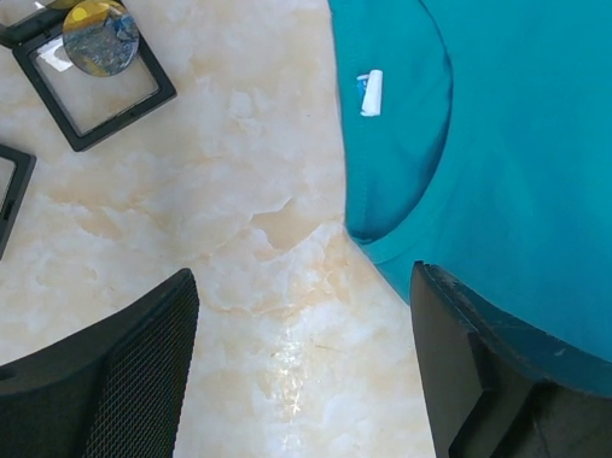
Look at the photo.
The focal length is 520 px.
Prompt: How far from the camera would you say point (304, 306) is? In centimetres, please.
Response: About 33.2 centimetres from the camera.

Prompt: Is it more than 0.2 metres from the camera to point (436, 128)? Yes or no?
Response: yes

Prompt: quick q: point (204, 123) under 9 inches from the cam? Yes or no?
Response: no

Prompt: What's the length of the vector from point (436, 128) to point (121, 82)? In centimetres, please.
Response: Around 19.6 centimetres, point to point.

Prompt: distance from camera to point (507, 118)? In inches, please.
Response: Somewhere near 13.0 inches.

